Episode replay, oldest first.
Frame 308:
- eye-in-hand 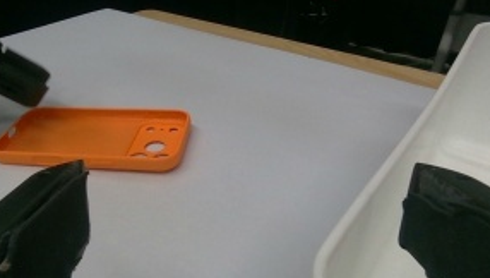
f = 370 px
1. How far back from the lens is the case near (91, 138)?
About 30.5 cm.
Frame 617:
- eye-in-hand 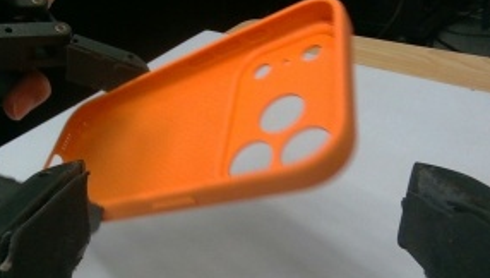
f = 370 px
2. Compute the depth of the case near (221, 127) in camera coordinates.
About 13.7 cm.
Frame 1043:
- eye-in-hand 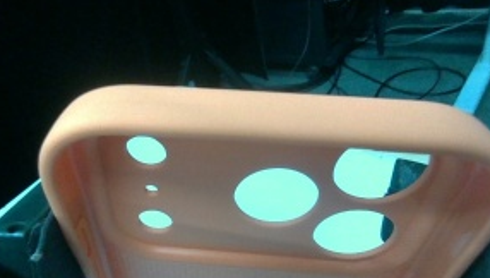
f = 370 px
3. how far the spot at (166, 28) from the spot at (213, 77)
About 29.2 cm.
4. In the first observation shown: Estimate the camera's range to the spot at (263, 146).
About 30.6 cm.
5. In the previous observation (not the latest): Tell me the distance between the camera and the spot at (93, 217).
About 12.8 cm.
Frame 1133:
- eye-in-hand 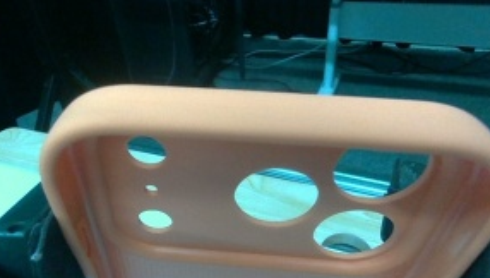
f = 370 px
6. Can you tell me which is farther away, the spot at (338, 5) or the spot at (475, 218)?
The spot at (338, 5).
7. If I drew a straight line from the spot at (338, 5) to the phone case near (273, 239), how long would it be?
About 153.0 cm.
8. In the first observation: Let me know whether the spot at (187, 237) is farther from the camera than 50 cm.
No.
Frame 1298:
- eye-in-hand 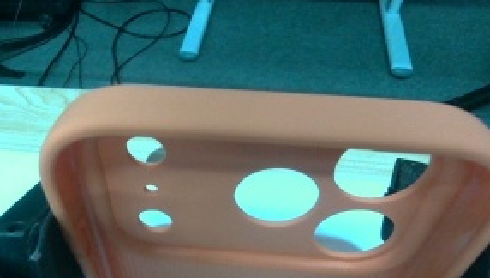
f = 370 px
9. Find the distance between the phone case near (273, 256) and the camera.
About 8.0 cm.
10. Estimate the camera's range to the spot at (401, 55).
About 135.7 cm.
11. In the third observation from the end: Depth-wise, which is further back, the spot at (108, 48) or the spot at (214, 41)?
The spot at (214, 41).
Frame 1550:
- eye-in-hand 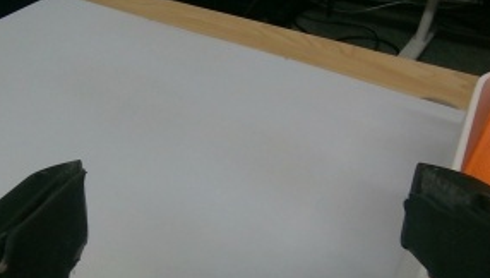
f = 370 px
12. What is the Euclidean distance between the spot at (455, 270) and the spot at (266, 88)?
About 30.4 cm.
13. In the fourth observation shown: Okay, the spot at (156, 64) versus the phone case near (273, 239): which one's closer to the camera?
The phone case near (273, 239).
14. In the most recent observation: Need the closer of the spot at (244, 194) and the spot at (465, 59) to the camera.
The spot at (244, 194).
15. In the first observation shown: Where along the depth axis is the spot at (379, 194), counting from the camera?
About 13.5 cm.
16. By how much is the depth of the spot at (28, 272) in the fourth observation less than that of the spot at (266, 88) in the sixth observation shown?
31.0 cm.
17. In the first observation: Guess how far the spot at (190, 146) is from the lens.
About 30.3 cm.
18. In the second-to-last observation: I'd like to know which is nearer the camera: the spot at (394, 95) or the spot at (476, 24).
The spot at (394, 95).
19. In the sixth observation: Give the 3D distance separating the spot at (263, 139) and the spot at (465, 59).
About 154.1 cm.
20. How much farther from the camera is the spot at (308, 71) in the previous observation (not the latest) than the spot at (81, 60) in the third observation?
20.1 cm.
